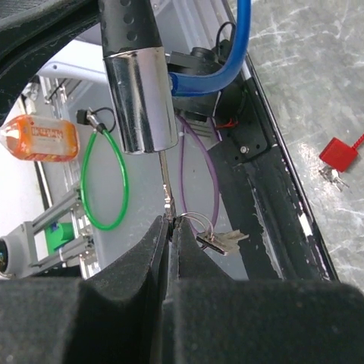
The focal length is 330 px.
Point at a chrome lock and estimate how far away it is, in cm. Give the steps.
Pixel: (139, 98)
Edges: (108, 79), (167, 68)
Size in pixels = sqrt((167 - 108)^2 + (79 - 68)^2) = 60 px
Real size ≈ 2.4 cm
Depth = focal length * real size / size in pixels = 330 * 2.4 / 60 = 13.2 cm
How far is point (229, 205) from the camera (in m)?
0.519
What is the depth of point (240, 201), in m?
0.506
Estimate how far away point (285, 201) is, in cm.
46.4
